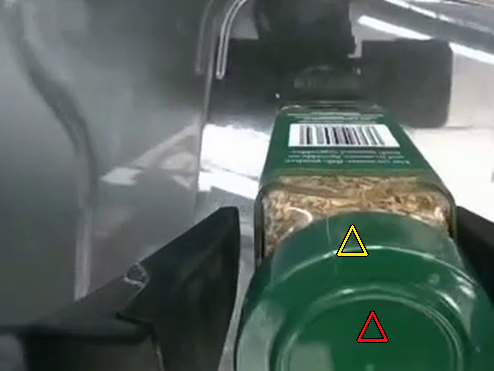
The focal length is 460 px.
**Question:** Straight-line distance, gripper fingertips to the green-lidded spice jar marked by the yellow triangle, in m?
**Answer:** about 0.033 m

